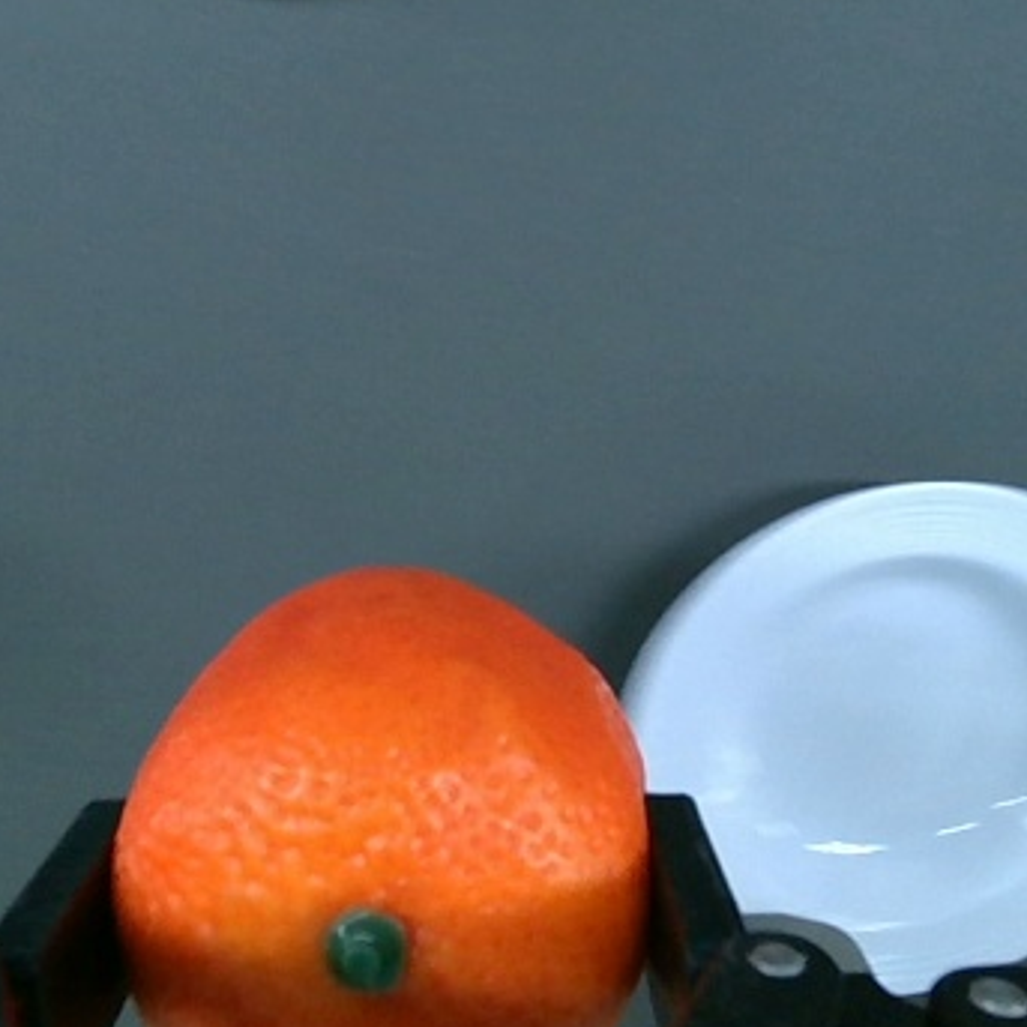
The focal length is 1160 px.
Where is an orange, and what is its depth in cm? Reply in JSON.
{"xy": [381, 848], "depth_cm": 12.7}
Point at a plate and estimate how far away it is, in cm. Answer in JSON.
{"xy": [920, 708], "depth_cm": 46.6}
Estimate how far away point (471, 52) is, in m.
0.40
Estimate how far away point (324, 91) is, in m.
0.40
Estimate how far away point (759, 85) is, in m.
0.41
